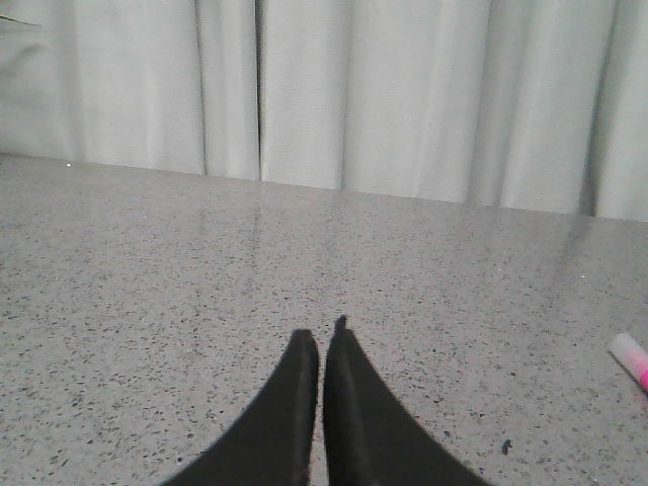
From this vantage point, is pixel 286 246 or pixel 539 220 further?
pixel 539 220

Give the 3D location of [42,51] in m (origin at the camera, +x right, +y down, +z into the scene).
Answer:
(-0.346, -0.211, 0.618)

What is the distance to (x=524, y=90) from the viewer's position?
0.568 m

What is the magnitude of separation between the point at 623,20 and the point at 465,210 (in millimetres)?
270

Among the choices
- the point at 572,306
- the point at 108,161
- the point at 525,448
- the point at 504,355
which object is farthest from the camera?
the point at 108,161

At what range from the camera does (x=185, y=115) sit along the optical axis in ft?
2.004

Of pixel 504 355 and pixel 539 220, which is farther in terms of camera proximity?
pixel 539 220

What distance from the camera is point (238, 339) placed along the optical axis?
0.986 ft

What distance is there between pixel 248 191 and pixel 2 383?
36.7cm

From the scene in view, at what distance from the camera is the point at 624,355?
30.5 cm

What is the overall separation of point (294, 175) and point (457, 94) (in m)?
0.216

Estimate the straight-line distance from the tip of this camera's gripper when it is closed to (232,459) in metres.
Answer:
0.052

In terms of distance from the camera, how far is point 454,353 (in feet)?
1.001

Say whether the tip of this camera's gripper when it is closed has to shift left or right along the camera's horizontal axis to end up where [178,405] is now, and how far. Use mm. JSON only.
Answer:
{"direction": "left", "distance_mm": 70}

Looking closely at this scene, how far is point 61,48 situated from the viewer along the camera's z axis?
24.16 inches

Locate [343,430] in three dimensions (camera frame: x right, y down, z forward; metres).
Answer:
(0.003, 0.034, 0.082)

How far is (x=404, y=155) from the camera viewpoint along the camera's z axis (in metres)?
0.611

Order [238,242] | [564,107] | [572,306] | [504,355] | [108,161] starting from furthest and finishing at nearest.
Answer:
[108,161]
[564,107]
[238,242]
[572,306]
[504,355]

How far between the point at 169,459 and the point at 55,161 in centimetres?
55.7

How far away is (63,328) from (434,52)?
1.479 feet

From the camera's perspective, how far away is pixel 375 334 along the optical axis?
31.8cm

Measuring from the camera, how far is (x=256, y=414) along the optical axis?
77 millimetres

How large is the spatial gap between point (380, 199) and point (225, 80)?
23.3 centimetres

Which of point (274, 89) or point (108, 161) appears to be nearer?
point (274, 89)

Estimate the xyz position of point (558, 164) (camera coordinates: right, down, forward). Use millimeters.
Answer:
(275, -69, 592)

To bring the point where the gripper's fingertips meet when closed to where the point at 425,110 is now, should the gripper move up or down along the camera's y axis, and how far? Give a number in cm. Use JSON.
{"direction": "up", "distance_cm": 16.2}

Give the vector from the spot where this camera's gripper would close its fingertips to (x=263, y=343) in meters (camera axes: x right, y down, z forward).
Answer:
(-0.036, 0.039, 0.182)
